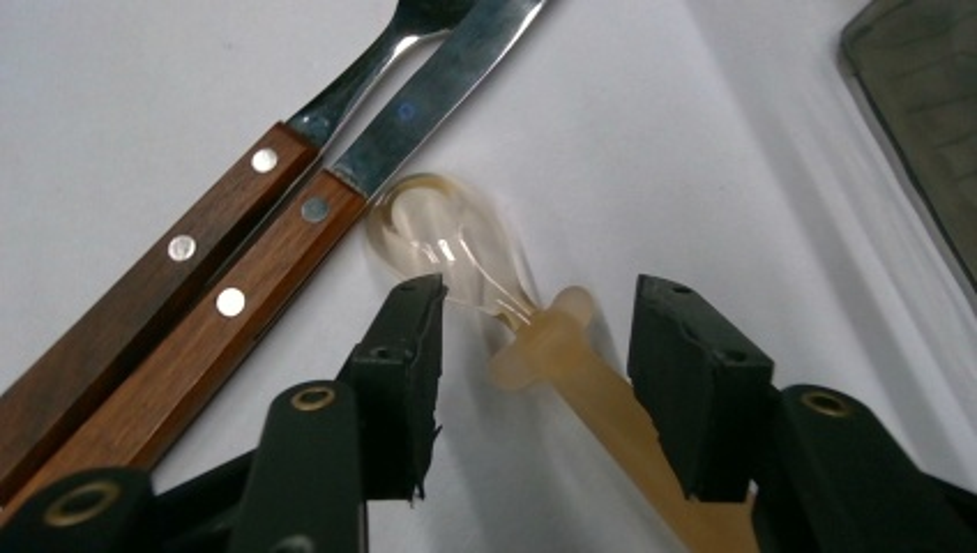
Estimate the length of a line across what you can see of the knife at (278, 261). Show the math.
True size ≈ 1.4 cm
Opposite edges: (253, 239), (301, 282)
Size in pixels = √((301 - 253)² + (282 - 239)²) = 64 px
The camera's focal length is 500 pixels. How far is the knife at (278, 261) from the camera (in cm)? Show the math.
Depth = focal length · true size / size in pixels = 500 · 1.4 / 64 = 10.9 cm
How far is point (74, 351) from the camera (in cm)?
10.1
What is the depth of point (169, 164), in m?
0.124
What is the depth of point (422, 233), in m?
0.119
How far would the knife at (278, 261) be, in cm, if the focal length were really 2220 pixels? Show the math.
Depth = focal length · true size / size in pixels = 2220 · 1.4 / 64 = 48.6 cm
